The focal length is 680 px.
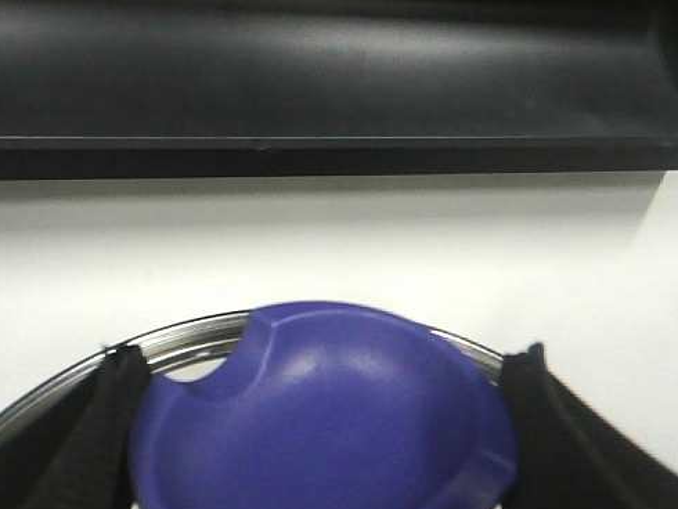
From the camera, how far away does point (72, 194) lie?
39.6 cm

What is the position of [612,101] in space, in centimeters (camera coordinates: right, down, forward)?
(16.9, -9.5, 42.1)

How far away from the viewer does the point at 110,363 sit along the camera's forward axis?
100 millimetres

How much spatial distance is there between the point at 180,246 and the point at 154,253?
16mm

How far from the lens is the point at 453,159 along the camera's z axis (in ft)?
1.257

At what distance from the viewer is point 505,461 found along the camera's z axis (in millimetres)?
106

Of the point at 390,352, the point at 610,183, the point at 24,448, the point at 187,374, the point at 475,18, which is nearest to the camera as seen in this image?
the point at 24,448

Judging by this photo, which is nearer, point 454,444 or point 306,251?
point 454,444

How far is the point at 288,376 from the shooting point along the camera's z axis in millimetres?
114

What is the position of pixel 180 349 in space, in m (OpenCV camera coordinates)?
(-0.040, 0.024, 0.173)

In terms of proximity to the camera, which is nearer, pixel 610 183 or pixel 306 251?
pixel 306 251

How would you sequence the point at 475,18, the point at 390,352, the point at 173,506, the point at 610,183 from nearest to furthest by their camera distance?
the point at 173,506, the point at 390,352, the point at 475,18, the point at 610,183

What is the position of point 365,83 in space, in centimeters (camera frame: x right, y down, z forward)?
(1.5, -9.7, 38.1)

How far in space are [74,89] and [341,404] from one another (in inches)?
11.12

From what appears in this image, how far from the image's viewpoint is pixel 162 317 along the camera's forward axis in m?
0.432

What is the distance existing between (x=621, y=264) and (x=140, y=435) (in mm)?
472

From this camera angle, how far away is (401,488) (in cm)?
10.7

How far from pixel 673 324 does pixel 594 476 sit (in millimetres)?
510

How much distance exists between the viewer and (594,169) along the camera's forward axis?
41.2cm

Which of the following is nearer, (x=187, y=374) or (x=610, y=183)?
(x=187, y=374)

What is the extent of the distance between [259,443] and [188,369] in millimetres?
64

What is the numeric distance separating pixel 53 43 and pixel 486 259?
307mm

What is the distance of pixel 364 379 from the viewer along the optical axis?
0.380 ft
